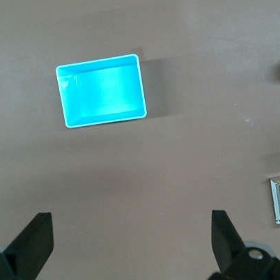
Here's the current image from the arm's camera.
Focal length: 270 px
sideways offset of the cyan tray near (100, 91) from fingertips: 0.088m to the left
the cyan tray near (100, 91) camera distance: 0.529m
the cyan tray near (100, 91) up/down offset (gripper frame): 0.077m up
